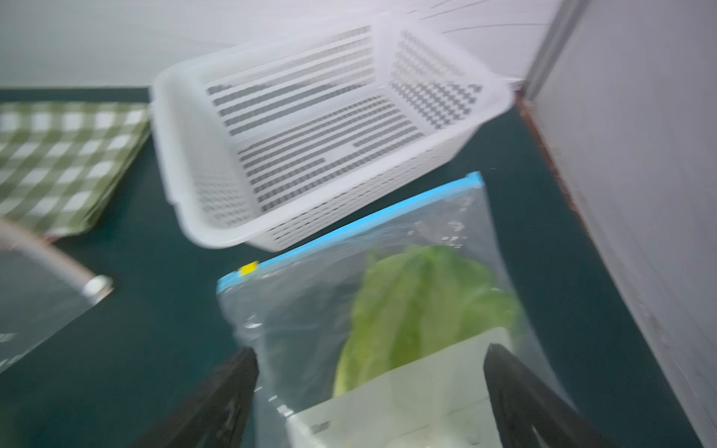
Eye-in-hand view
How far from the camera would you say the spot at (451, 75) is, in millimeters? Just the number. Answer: 366
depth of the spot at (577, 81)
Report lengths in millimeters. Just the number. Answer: 440
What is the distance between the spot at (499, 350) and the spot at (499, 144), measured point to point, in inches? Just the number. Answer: 15.2
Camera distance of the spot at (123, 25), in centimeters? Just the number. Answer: 41.9
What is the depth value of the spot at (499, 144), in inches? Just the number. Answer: 15.6
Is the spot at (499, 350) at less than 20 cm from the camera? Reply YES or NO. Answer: YES
